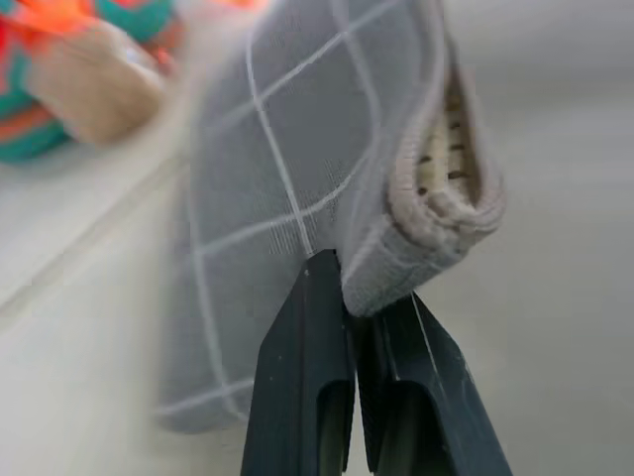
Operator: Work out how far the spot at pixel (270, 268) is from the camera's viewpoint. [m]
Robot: 0.112
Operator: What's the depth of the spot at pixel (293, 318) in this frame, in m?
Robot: 0.067
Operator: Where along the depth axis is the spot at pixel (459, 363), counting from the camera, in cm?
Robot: 6.2
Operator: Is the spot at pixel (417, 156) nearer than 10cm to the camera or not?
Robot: Yes.
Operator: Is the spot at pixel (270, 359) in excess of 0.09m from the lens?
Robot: No.
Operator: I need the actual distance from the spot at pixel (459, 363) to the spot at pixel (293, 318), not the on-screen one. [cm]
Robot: 2.8
